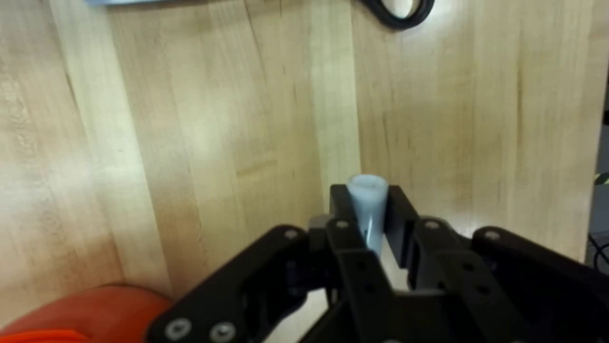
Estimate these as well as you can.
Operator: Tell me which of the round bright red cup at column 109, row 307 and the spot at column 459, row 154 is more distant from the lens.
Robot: spot at column 459, row 154
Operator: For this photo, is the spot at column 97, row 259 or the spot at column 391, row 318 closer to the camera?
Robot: spot at column 391, row 318
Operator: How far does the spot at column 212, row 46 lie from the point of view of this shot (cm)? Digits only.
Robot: 19.9
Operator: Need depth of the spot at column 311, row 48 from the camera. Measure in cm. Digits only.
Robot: 20.6
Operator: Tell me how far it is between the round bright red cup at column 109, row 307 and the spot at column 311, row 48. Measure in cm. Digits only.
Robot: 17.5
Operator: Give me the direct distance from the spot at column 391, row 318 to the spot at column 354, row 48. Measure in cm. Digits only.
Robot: 17.1
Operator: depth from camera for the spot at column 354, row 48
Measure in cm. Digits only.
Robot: 20.9
